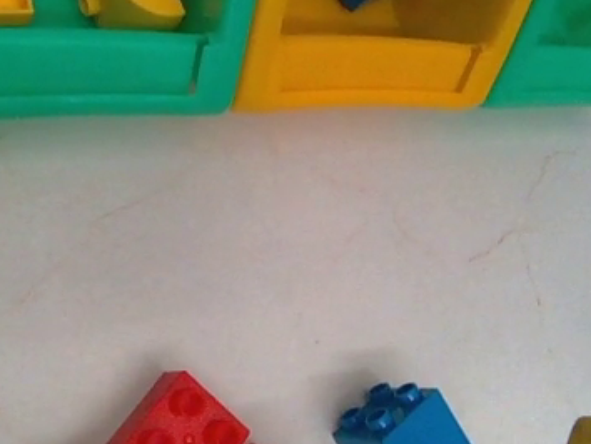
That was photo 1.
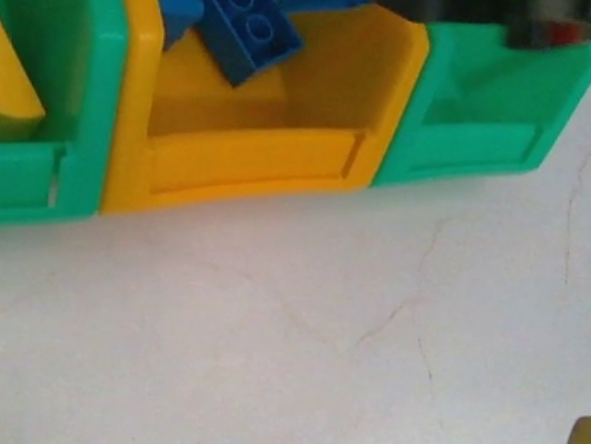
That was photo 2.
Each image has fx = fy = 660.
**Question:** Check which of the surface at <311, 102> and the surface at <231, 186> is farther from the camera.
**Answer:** Looks like the surface at <311, 102>.

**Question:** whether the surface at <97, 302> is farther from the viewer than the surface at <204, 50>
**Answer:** No.

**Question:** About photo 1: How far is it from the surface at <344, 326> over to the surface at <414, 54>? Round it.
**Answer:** roughly 0.11 meters

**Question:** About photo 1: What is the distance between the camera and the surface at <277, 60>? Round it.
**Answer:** 0.22 meters or so.

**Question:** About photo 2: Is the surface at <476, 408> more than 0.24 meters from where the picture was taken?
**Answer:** Yes.

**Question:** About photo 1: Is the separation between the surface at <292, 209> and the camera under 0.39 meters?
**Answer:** Yes.

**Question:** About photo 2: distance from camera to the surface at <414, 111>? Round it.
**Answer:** Depth: 0.27 meters.

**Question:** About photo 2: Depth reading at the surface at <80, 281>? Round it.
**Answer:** That's 0.23 meters.

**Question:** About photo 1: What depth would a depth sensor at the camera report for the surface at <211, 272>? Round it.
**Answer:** Estimated at 0.24 meters.

